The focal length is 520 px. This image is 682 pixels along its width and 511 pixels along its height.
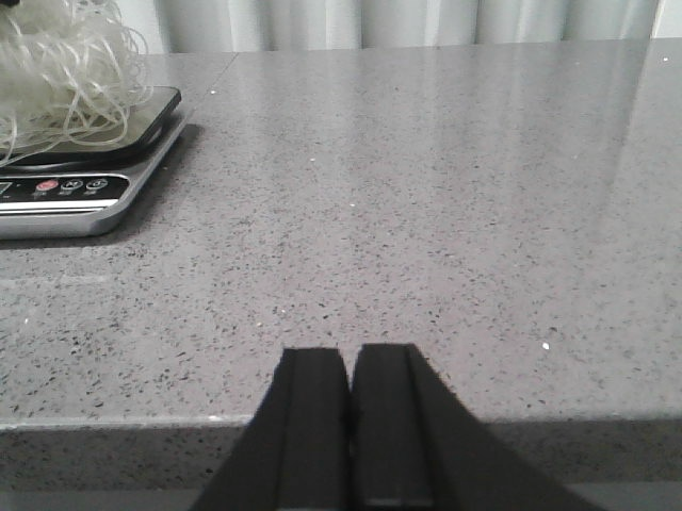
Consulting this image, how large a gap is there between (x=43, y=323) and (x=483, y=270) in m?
0.21

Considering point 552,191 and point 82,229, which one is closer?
point 82,229

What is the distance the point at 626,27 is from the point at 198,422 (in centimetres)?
78.7

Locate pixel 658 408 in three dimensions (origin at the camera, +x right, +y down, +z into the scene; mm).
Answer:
(115, 60, 191)

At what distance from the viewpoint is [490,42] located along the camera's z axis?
0.74 m

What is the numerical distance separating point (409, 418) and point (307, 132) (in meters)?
0.39

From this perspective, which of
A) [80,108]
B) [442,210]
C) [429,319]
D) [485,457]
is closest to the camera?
[485,457]

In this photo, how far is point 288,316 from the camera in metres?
0.24

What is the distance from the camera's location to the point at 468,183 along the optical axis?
1.167 ft

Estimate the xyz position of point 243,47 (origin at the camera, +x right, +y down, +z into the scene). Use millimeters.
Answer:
(-134, -278, 749)

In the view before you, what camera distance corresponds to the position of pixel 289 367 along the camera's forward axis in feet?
0.31

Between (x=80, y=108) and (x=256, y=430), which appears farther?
(x=80, y=108)

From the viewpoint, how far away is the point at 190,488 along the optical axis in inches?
7.94

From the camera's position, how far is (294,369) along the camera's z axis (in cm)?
9.4

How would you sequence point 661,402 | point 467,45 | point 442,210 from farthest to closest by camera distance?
point 467,45, point 442,210, point 661,402

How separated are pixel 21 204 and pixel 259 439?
287 millimetres

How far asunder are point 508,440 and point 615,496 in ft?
0.16

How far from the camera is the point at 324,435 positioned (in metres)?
0.08

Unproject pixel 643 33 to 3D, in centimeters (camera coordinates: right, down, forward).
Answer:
(42.2, -29.0, 73.1)

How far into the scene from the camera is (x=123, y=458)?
19.6 cm

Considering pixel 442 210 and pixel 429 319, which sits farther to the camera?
pixel 442 210

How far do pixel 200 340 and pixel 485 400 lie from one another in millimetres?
120

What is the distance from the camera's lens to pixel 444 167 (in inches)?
14.96
